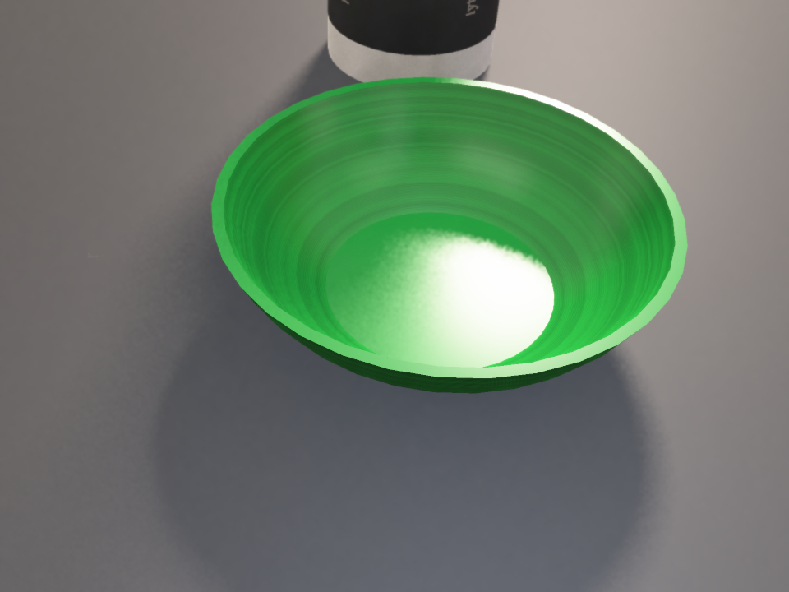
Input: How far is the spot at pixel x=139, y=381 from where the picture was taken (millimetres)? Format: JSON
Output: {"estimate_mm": 225}
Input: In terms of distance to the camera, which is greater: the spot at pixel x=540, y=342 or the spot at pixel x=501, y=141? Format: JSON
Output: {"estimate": "spot at pixel x=501, y=141"}
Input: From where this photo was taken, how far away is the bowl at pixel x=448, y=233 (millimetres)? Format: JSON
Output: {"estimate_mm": 266}
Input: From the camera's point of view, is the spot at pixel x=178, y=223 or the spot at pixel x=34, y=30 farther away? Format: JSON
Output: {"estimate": "spot at pixel x=34, y=30"}
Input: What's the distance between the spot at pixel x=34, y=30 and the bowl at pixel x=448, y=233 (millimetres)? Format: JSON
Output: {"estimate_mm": 198}
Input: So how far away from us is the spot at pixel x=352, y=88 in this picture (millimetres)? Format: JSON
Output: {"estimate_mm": 265}
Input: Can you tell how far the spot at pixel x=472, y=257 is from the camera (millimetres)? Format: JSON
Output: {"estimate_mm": 258}
